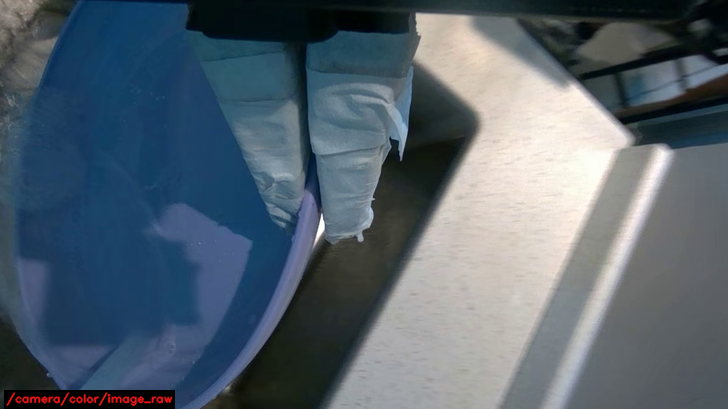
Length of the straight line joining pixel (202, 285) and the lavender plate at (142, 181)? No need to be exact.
7 cm
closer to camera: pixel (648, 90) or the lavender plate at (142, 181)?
the lavender plate at (142, 181)
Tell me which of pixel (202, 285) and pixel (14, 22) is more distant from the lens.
pixel (14, 22)
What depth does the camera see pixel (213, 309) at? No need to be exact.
15 cm
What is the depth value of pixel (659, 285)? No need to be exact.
32 cm
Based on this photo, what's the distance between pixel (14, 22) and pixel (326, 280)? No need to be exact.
46 cm
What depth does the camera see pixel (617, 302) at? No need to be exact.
34 cm
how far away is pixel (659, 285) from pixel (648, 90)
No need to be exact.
172 cm
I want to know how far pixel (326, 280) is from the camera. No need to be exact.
43 cm
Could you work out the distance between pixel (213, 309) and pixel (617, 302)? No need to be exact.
34 cm
